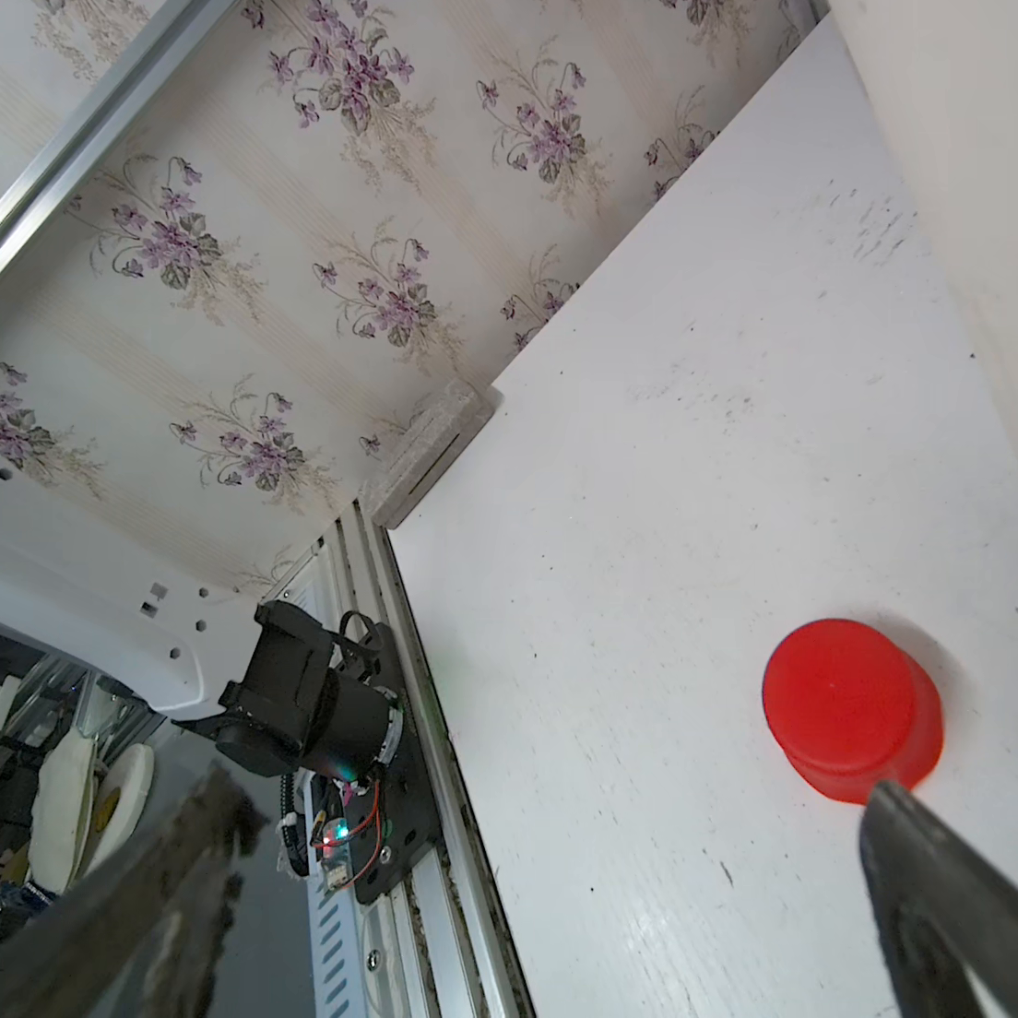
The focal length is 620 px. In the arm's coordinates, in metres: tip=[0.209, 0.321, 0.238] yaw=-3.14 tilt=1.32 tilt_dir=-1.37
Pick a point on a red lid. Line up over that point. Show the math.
Red lid: at (851, 701)
Going straight down, the gripper lands at: (925, 1002)
Error right in the picture ≈ 0.014 m (measured in the arm's xy plane; from this camera angle, the point appears left of the landing spot)
Error up in the picture ≈ 0.090 m
Picture right, in the arm's axes = (cos(yaw), sin(yaw)) = (cos(-3.14), sin(-3.14)) = (-1.000, -0.002)
Picture up, in the arm's axes = (-sin(yaw), cos(yaw)) = (0.002, -1.000)
Move = error right × picture right + error up × picture up = 0.014 × (-1.000, -0.002) + 0.090 × (0.002, -1.000) = (-0.014, -0.090) m
New position = tip + move = (0.209, 0.321) + (-0.014, -0.090) = (0.195, 0.231) m
Distance to move = √((-0.014)² + (-0.090)²) = 0.091 m
Already lined up (within 0.02 m)? 0.091 ≥ 0.02, so no
